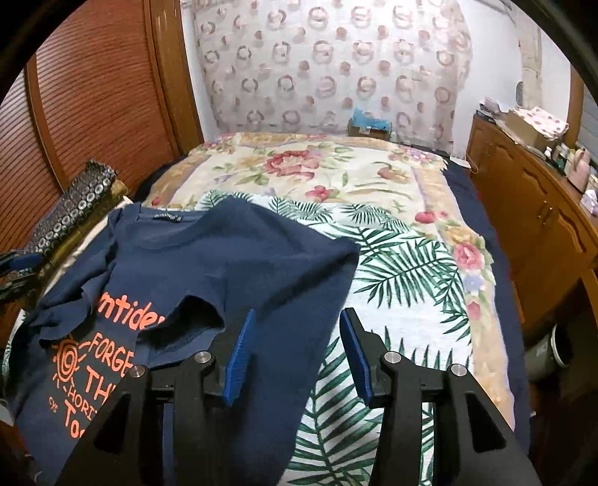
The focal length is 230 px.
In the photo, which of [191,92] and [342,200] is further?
[191,92]

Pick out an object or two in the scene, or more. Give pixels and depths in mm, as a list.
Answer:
- palm-leaf bedspread (404, 269): 207 mm

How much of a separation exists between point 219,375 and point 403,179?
3.321 feet

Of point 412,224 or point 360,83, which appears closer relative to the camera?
point 412,224

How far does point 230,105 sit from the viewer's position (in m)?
1.713

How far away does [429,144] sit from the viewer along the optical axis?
1.527 metres

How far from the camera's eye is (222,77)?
150.6cm

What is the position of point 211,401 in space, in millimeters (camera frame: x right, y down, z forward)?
(-27, 46, 61)

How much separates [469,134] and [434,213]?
1431 millimetres

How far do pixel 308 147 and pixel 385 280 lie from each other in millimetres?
1092

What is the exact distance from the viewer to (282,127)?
179.7 cm

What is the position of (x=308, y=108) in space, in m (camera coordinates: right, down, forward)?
(0.093, -1.189, 1.630)

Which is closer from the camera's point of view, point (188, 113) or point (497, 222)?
point (497, 222)

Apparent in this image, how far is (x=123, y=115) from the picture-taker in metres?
0.679

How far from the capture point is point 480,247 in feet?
1.986

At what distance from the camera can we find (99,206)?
0.900 feet

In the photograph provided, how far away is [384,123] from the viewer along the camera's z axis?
58.90 inches

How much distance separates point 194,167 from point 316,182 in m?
0.588
